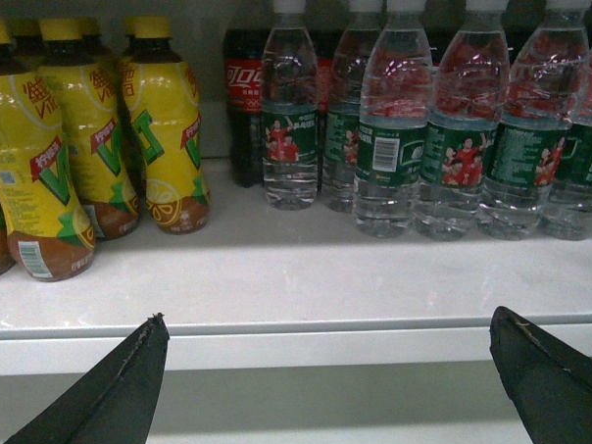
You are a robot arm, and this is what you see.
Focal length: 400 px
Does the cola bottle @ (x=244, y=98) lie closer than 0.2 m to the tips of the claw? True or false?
false
